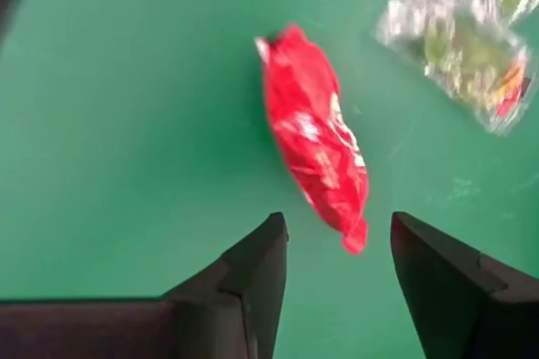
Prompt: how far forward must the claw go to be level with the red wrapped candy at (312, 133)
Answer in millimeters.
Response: 16mm.

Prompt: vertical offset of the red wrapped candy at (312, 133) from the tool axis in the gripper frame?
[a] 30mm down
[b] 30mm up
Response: b

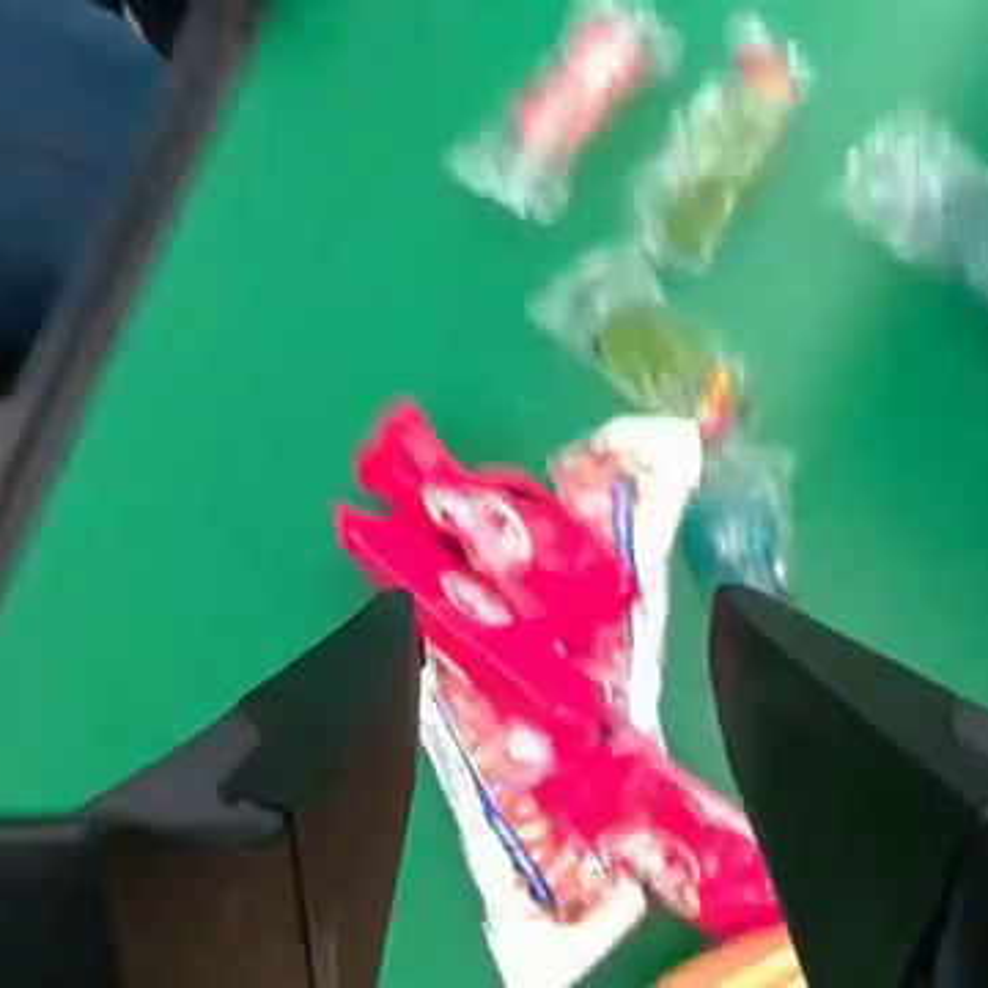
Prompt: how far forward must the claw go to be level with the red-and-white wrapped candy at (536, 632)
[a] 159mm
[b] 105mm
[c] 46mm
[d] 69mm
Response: b

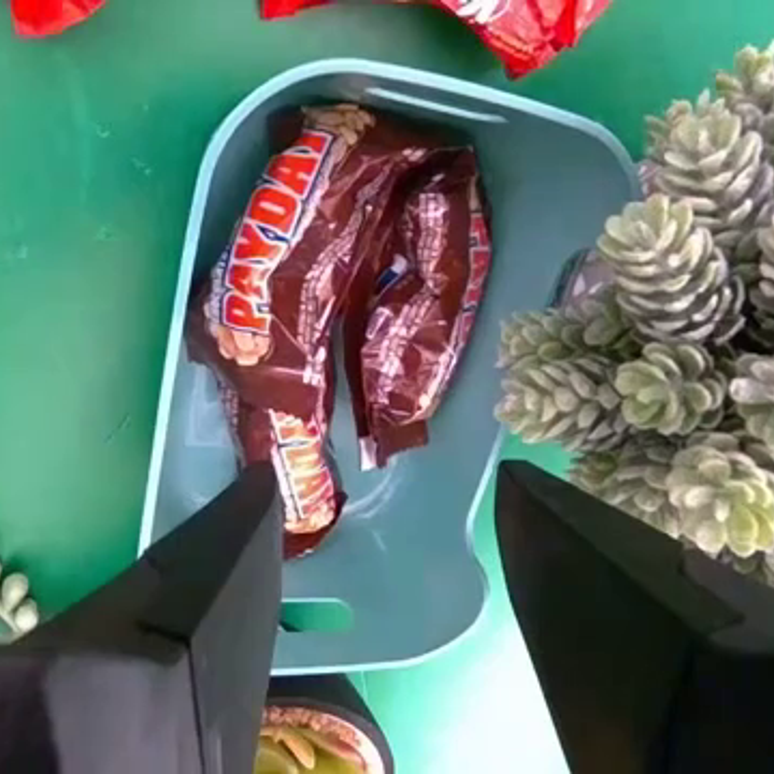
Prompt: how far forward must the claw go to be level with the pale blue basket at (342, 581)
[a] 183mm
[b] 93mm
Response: b

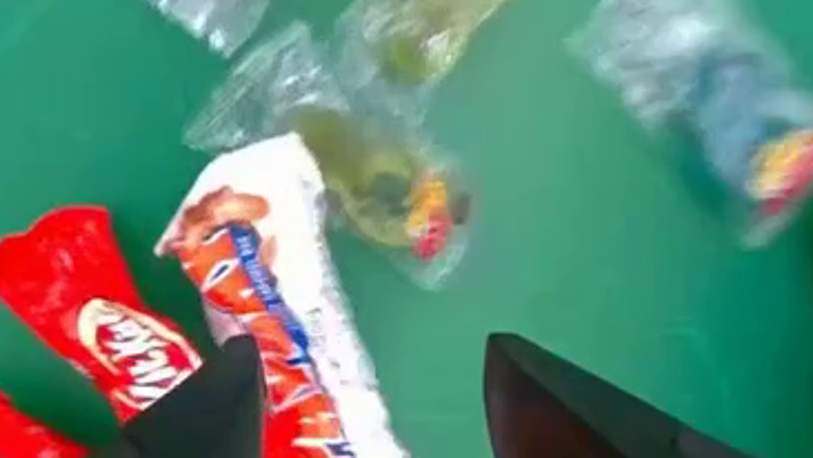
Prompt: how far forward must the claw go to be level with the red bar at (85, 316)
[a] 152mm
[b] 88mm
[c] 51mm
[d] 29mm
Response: c

